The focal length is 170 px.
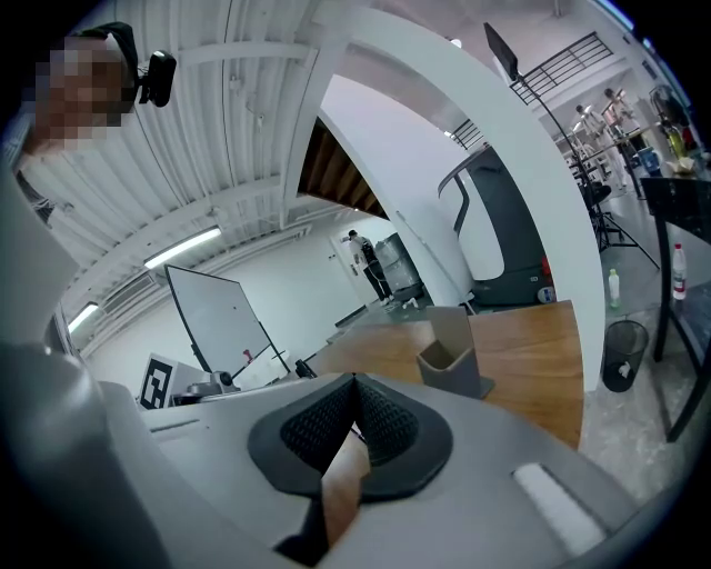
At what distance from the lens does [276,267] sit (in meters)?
3.40

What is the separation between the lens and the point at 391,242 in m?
2.44

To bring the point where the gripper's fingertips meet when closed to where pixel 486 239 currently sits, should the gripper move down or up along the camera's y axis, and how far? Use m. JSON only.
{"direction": "up", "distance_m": 0.379}

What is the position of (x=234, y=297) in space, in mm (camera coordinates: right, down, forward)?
(-1329, 106, 1615)

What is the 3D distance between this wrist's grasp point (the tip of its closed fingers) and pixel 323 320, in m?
3.59

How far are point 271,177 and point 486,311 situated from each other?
295.5 cm

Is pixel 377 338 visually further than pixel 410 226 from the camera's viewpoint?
No

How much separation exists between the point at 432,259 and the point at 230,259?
345.7cm

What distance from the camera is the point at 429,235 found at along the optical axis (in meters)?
1.25

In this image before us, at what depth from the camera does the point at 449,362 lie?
0.26 meters

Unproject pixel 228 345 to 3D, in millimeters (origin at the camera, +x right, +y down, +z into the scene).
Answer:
(-998, 450, 1093)

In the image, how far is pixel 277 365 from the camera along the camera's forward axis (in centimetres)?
263.5

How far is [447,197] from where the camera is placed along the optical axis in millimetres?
1080

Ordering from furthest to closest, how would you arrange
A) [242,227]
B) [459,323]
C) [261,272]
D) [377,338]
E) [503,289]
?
[261,272] > [242,227] > [503,289] > [377,338] > [459,323]

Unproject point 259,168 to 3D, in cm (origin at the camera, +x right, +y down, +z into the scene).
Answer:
(-125.1, -155.1, 173.4)

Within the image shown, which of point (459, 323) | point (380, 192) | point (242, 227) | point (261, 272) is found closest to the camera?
point (459, 323)

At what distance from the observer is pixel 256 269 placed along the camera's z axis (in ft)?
10.59

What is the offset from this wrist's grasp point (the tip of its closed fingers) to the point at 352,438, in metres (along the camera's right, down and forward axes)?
(0.001, 0.237, 0.152)

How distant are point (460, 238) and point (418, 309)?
40.69 inches

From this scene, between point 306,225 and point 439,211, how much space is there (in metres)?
2.77

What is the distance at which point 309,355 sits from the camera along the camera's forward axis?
10.788 ft

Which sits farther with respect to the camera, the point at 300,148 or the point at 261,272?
the point at 261,272

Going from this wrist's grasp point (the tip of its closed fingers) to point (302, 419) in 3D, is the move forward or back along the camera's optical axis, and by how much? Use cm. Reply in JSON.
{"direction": "back", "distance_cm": 4.1}

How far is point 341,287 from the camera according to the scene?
389.6 cm

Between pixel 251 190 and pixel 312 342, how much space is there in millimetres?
2938

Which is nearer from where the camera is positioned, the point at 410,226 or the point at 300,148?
the point at 410,226

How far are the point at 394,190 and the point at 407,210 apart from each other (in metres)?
0.20
